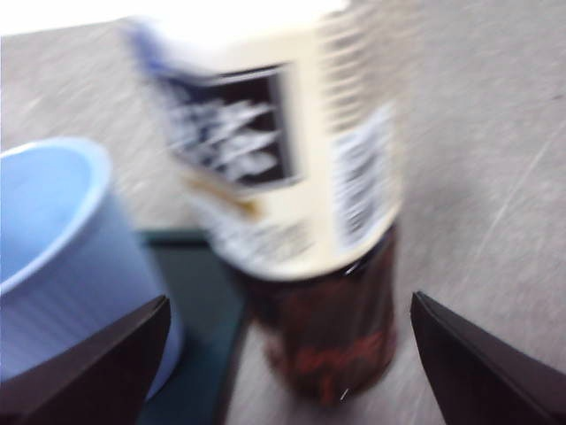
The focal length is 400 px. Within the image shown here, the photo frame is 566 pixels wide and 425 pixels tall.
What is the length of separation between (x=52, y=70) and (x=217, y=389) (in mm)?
505

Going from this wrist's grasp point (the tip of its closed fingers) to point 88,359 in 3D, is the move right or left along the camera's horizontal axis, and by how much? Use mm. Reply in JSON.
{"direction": "left", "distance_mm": 43}

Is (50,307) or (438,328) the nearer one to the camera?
(438,328)

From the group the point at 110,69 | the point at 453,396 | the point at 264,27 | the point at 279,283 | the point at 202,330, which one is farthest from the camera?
the point at 110,69

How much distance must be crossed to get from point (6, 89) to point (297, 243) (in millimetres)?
555

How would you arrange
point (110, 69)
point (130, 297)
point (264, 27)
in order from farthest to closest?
1. point (110, 69)
2. point (130, 297)
3. point (264, 27)

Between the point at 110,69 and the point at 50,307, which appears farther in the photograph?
the point at 110,69

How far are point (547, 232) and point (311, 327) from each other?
0.529 ft

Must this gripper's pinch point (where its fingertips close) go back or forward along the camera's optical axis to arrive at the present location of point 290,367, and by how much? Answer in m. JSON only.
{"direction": "forward", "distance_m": 0.040}

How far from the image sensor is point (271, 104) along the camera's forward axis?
0.262 feet

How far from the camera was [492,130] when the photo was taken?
28.9 centimetres

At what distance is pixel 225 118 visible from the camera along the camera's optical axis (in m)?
0.082

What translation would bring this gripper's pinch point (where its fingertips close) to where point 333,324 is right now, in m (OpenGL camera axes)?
(0.015, -0.011, -0.020)

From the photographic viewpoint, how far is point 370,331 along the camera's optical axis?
158 millimetres

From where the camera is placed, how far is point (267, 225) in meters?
0.105

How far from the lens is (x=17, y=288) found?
0.115 metres

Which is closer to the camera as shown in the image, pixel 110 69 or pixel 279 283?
pixel 279 283

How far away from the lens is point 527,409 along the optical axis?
0.071 metres

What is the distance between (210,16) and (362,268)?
85 mm

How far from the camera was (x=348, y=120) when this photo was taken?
0.283ft

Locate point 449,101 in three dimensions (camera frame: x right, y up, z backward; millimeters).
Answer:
(129, 89, -323)

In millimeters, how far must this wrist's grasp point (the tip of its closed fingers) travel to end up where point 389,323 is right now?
67

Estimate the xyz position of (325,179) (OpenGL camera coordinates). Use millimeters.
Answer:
(8, 8, -95)

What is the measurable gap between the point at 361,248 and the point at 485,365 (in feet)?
0.149

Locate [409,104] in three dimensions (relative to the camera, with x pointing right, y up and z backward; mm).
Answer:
(98, 88, -330)

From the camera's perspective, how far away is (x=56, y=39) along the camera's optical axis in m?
0.603
